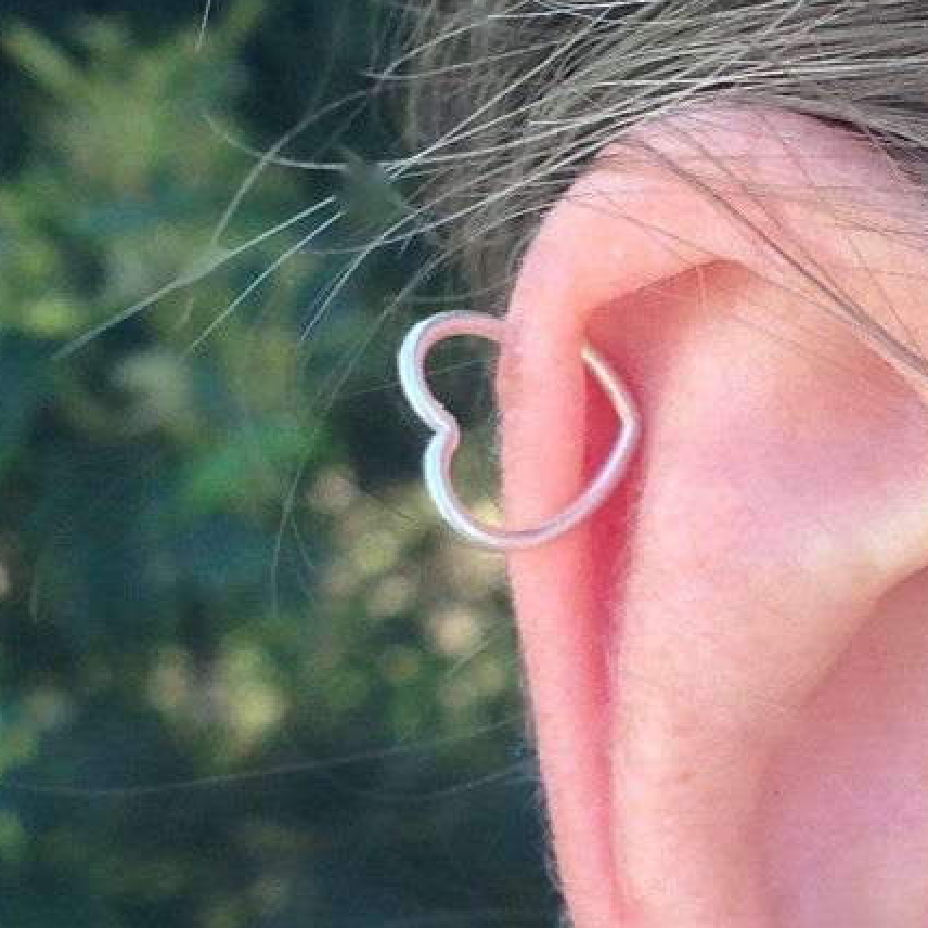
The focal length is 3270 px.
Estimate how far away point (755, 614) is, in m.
0.141
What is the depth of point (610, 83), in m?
0.147
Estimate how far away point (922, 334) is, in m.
0.133
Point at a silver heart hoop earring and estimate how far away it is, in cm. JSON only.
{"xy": [452, 434], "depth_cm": 14.7}
